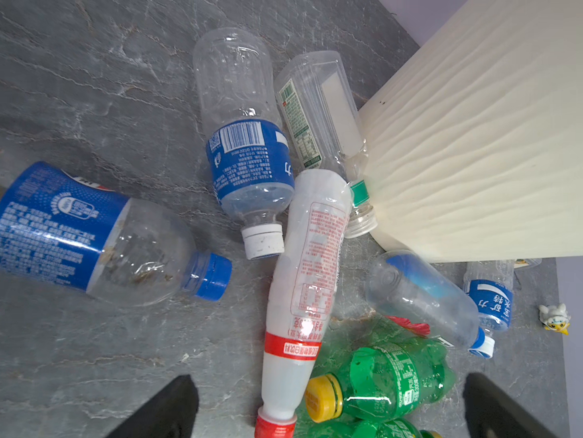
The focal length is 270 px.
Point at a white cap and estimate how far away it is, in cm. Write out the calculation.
Location: (264, 243)
Edges: (244, 244), (282, 237)
Apparent span = √((282 - 244)² + (244 - 237)²) = 39 px
Physical span ≈ 2.9 cm
Depth = focal length × physical span / apparent span = 270 × 2.9 / 39 = 20.1 cm
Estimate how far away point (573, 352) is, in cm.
61.1
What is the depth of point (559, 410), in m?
0.553
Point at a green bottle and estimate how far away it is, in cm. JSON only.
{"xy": [398, 375], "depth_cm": 23.7}
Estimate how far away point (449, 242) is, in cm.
26.4
